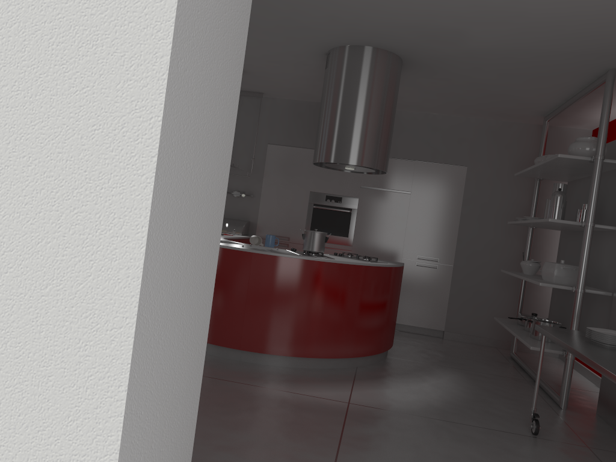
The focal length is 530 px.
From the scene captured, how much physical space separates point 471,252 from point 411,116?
175 cm

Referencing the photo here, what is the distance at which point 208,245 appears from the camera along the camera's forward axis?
0.90m

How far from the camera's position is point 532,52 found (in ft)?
12.8

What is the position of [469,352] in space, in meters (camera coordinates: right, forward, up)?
(1.72, 5.69, -1.29)

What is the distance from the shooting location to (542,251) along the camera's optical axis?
6092mm

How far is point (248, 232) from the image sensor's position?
6.57 m

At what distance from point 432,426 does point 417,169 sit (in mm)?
3600

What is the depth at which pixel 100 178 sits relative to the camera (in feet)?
2.22

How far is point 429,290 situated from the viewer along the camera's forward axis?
20.6ft

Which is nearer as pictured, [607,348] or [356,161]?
[607,348]

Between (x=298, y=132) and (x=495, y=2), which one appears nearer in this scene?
(x=495, y=2)

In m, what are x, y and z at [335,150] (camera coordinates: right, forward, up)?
(0.23, 4.29, 0.65)

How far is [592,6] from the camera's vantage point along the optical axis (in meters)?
3.06

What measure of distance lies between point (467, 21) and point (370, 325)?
2436 mm

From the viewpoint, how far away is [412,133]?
631cm

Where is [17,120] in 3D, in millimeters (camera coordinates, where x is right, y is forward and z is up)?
(-378, 695, 145)

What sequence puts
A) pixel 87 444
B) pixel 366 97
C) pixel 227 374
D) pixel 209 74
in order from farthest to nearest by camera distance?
pixel 366 97
pixel 227 374
pixel 209 74
pixel 87 444

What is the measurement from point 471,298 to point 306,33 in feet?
12.0

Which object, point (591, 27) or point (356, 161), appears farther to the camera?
point (356, 161)

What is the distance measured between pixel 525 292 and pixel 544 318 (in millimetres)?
881

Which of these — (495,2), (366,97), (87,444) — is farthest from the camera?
(366,97)

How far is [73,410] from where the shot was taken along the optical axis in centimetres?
68

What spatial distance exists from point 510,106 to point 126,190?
17.9 feet
